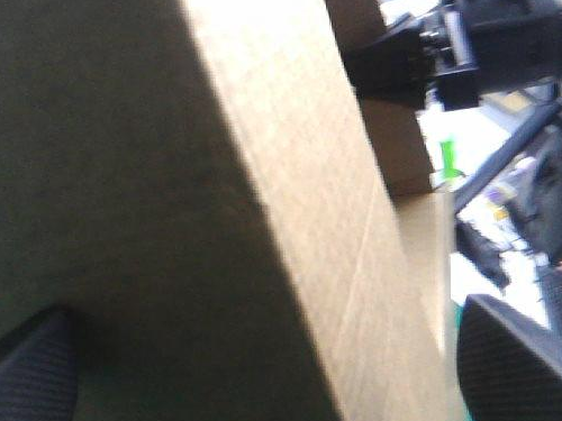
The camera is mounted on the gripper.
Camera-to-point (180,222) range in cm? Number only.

10.2

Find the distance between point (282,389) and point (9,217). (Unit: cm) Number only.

6.5

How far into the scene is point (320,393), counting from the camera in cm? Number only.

11.1

